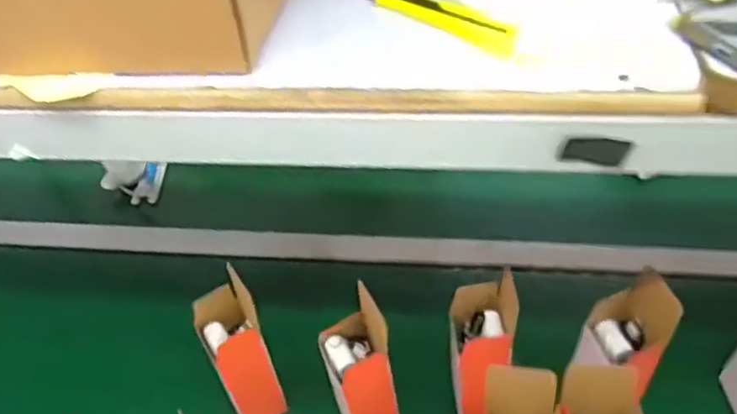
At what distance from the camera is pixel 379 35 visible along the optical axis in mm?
417

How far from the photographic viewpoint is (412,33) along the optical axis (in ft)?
1.35

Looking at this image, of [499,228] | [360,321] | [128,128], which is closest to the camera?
[128,128]

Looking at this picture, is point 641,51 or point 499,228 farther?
point 499,228

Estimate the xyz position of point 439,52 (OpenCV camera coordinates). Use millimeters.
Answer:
(43, -94, 402)

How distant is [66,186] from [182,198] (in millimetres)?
587

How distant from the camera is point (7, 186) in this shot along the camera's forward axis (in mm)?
1582

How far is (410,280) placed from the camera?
925 mm

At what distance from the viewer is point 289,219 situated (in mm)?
1242

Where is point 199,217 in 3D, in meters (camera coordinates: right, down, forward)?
(-0.301, 0.019, 1.169)

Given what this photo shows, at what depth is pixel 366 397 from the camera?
704mm

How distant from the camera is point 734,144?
42.5cm

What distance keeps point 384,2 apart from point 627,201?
2.739ft

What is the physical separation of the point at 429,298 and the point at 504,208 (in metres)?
0.37

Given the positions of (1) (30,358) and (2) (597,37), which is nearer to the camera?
(2) (597,37)

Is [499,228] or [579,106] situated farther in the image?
[499,228]

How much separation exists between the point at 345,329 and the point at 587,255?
44.2cm

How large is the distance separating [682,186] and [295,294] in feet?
2.14

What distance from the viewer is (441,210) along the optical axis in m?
1.25

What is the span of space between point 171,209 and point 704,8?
930mm

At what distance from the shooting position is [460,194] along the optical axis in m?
1.24

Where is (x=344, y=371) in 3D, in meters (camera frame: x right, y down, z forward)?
(-0.025, 0.173, 0.679)

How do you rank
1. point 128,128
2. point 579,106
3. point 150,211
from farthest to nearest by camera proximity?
1. point 150,211
2. point 128,128
3. point 579,106
